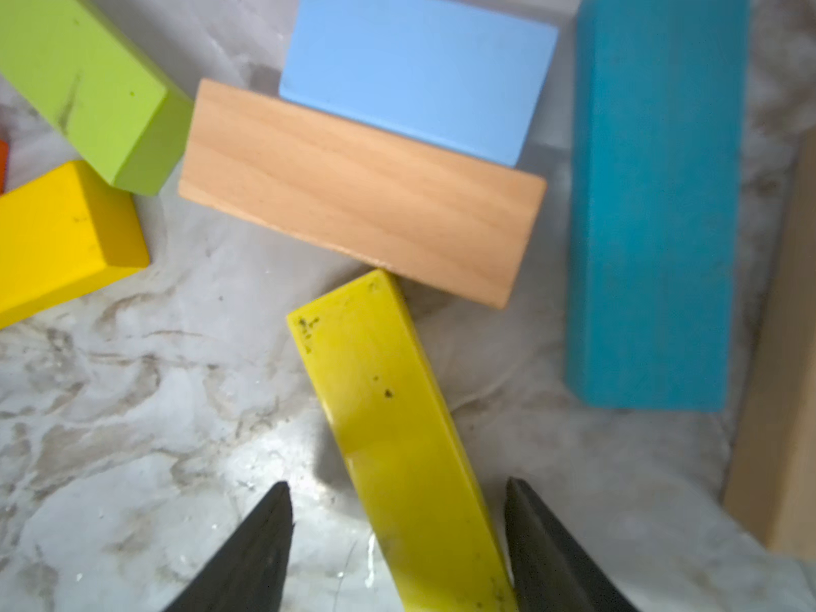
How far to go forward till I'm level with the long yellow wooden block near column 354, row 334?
0.010 m
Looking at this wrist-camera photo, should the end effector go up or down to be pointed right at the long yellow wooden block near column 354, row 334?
up
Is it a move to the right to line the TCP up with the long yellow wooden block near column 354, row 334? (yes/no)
no
